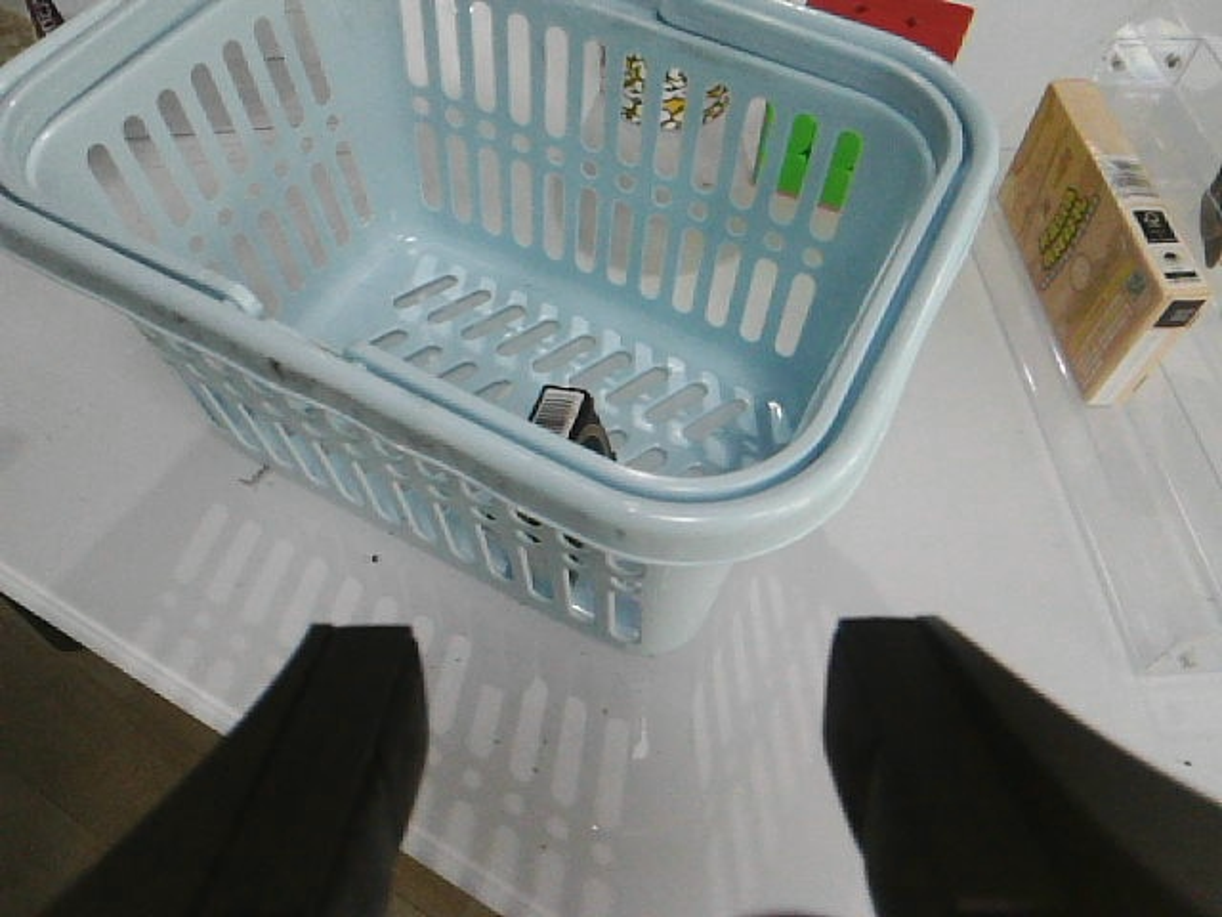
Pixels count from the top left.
(1) How much jaw opening does the tan box at (1108, 237) require in m? Just the number.
Solution: 0.084
(2) Say the depth of the tissue at (575, 419). (in m) Just the number.
Solution: 0.400
(3) Find the depth of the tan box at (1108, 237). (in m) Just the number.
Solution: 0.458
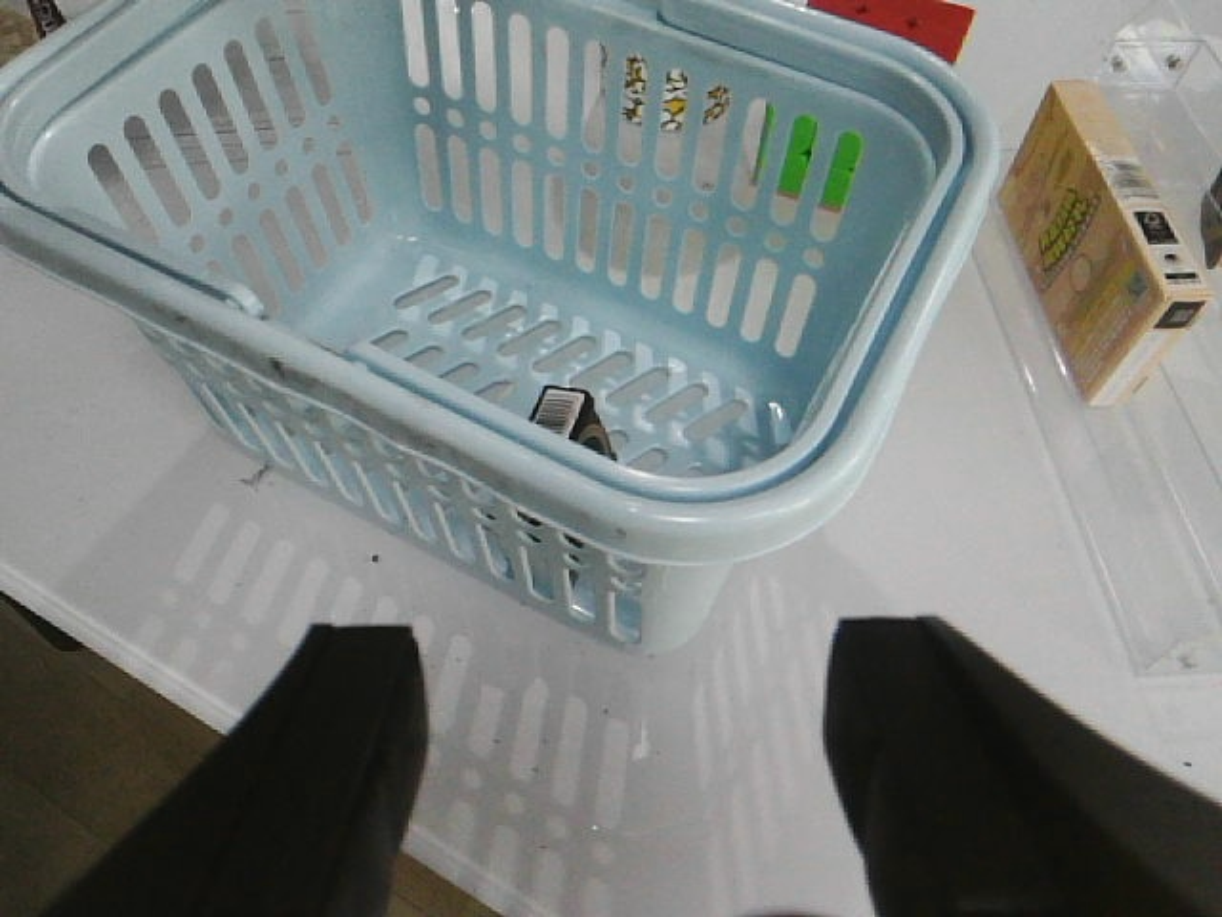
(4) Say the depth of the basket at (839, 440). (in m) Just the number.
Solution: 0.253
(5) Find the depth of the tan box at (1104, 239). (in m) Just the number.
Solution: 0.462
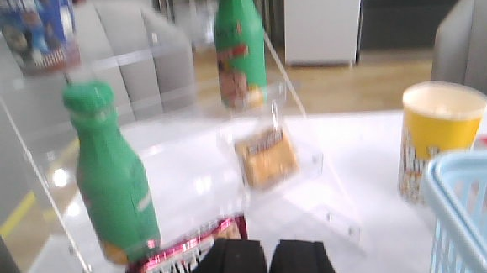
(6) Say the depth of the black label at (182, 259). (in m) Just the number.
Solution: 0.445
(7) Find the depth of the green plastic bottle at (114, 173). (in m) Just the number.
Solution: 0.401
